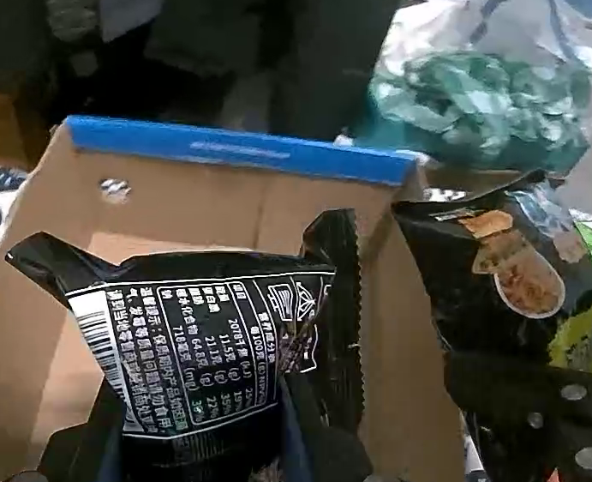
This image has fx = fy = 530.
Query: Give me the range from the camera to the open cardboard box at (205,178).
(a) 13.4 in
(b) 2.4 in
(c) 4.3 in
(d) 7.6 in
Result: a
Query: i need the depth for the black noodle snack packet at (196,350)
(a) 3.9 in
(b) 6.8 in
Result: a
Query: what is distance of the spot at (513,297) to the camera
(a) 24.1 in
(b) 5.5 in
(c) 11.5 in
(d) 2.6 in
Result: b
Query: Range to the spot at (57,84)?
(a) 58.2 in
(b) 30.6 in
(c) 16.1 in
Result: b
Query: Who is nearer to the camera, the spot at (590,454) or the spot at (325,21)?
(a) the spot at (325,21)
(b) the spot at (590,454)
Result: b
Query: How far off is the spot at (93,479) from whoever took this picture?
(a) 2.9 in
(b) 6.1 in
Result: a
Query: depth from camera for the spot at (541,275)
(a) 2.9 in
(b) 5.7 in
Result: b
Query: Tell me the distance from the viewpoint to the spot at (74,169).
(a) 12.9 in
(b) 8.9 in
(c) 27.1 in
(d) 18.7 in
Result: a
